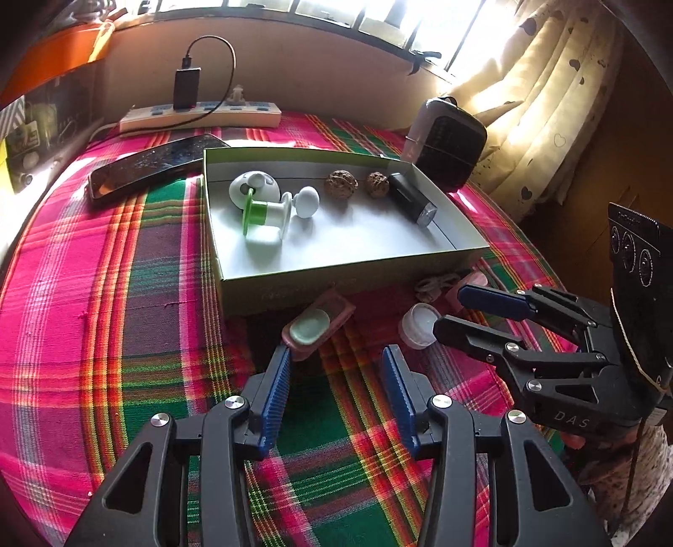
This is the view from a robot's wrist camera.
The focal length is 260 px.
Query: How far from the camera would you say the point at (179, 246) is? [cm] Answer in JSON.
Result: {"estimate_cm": 15.5}
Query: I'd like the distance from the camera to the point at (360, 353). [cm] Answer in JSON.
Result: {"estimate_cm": 14.9}
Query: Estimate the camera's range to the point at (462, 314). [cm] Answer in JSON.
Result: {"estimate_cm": 19.8}
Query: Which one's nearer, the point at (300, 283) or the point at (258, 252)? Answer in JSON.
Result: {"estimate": "point at (300, 283)"}
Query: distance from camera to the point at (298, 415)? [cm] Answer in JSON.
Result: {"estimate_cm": 11.6}
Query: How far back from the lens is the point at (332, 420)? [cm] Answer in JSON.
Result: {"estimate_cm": 12.0}
